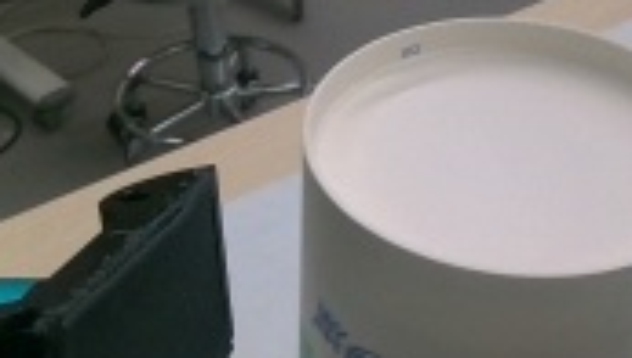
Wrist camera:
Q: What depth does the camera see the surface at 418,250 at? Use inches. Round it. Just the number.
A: 3
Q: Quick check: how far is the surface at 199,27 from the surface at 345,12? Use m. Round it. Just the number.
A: 0.59
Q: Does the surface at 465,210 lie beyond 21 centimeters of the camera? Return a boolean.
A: false
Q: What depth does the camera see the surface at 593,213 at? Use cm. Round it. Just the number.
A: 9
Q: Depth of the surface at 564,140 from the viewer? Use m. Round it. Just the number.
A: 0.10
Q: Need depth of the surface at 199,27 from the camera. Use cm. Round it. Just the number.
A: 129
